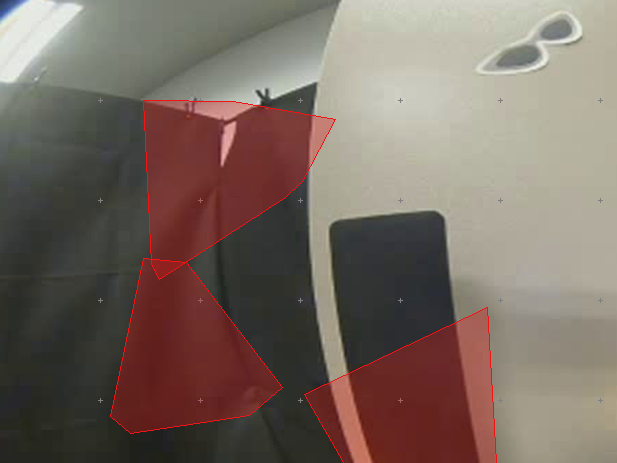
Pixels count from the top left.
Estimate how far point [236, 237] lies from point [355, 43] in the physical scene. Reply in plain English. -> About 46.4 cm, straight-line.
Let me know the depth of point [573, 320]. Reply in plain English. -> Its depth is about 11.1 cm.
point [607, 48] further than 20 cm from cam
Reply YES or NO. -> NO
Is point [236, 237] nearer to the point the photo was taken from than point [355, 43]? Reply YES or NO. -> NO
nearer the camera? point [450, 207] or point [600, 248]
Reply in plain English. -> That's point [600, 248].
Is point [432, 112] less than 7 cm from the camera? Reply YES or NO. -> NO
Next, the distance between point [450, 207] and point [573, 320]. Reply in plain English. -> I'd say 6.1 cm.
